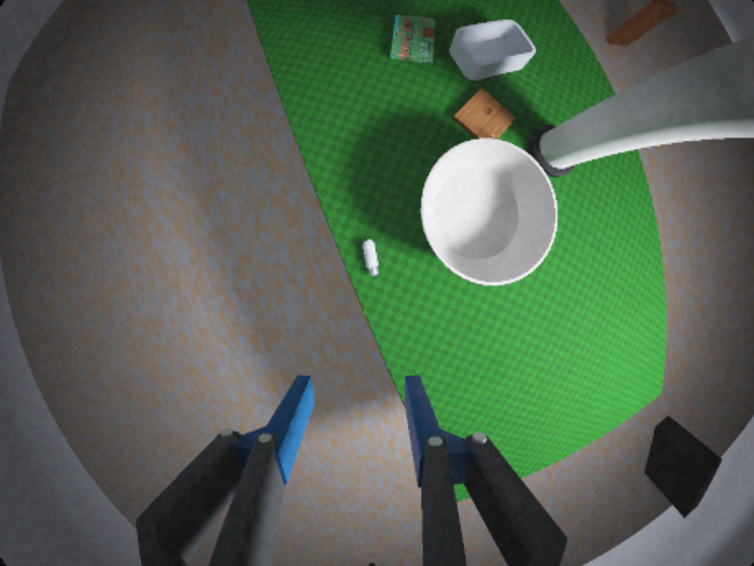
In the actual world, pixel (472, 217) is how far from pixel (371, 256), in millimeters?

166

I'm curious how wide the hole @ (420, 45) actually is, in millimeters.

30

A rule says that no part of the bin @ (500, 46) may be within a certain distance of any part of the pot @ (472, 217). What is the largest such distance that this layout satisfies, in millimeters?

140

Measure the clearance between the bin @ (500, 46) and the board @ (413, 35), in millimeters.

29

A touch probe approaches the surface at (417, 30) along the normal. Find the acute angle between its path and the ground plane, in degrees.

89

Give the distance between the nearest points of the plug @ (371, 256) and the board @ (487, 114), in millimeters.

232

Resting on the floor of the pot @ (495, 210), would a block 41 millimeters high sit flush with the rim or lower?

yes

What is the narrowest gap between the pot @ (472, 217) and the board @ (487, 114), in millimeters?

27

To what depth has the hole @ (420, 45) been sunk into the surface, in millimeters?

4

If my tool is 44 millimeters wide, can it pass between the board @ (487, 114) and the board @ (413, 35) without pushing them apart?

yes

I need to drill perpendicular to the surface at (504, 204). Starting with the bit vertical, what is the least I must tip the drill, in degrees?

0

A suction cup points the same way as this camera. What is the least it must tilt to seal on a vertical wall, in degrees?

80

